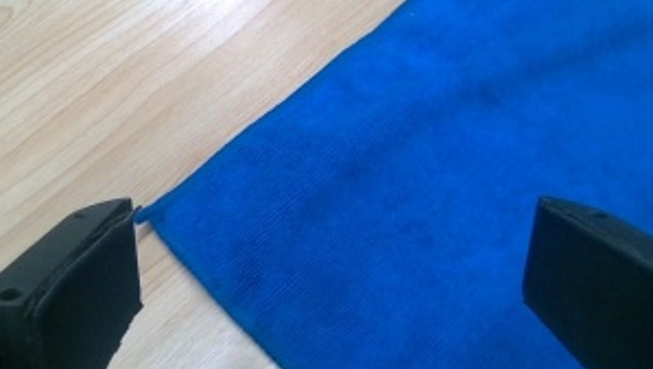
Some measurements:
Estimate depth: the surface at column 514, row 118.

About 224 millimetres.

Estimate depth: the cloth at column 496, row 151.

About 213 millimetres.

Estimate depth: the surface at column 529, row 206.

About 203 millimetres.

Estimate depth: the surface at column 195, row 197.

About 199 millimetres.

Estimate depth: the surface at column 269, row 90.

About 229 millimetres.

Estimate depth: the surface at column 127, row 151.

About 209 millimetres.

